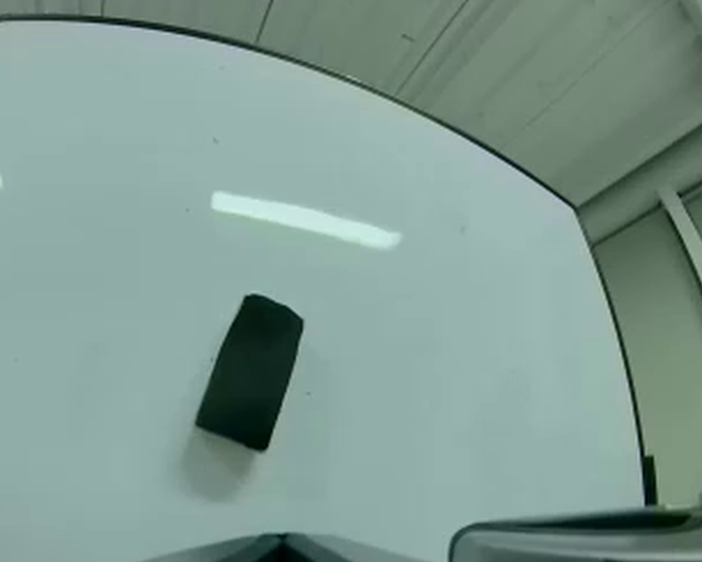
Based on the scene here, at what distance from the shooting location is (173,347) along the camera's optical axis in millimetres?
207

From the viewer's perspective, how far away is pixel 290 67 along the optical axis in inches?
17.64

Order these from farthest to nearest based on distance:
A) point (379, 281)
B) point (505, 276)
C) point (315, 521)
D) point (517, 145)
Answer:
point (517, 145) → point (505, 276) → point (379, 281) → point (315, 521)

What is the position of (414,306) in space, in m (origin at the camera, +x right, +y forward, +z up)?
(0.061, 0.337, -0.023)

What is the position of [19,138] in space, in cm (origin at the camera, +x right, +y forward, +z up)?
(-27.4, 22.2, 14.5)

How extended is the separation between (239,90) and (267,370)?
12.93 inches

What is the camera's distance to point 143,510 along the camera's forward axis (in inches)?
5.75

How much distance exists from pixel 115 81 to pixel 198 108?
0.096 m

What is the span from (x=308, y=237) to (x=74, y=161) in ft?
0.696

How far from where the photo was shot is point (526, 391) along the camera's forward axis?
0.367 meters

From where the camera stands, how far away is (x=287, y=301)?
0.885 feet

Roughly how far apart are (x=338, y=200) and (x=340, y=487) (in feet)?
0.873

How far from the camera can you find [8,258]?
175 millimetres

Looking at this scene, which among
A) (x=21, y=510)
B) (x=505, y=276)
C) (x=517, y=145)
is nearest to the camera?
(x=21, y=510)

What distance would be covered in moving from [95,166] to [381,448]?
12.98 inches

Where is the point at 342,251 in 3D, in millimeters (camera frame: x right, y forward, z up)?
(-7, 326, 28)

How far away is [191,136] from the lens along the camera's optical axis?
0.310 m

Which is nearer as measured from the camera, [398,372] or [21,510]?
[21,510]

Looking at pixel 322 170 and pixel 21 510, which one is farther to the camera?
pixel 322 170

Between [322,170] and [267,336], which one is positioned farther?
[322,170]

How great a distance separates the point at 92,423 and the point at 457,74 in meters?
1.761

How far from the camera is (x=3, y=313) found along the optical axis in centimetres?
15.7

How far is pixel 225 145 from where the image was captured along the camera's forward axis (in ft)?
1.062
